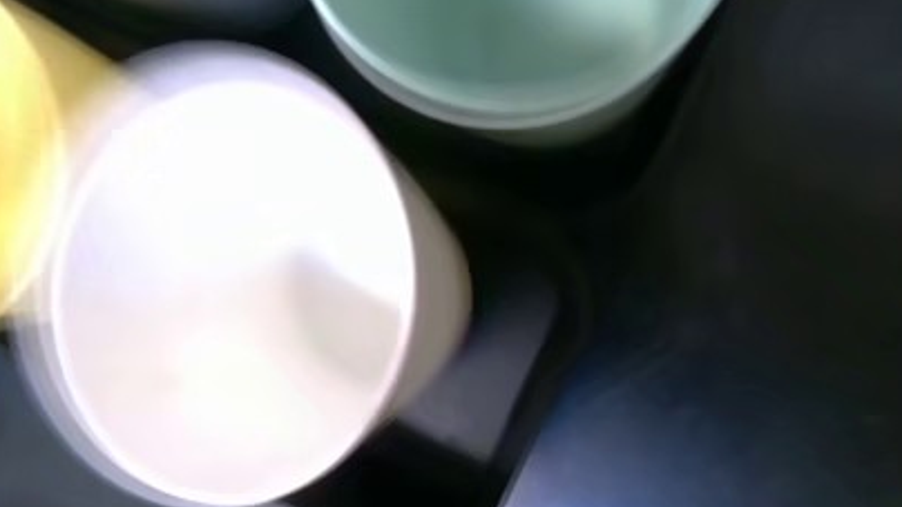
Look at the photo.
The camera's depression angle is 77°.
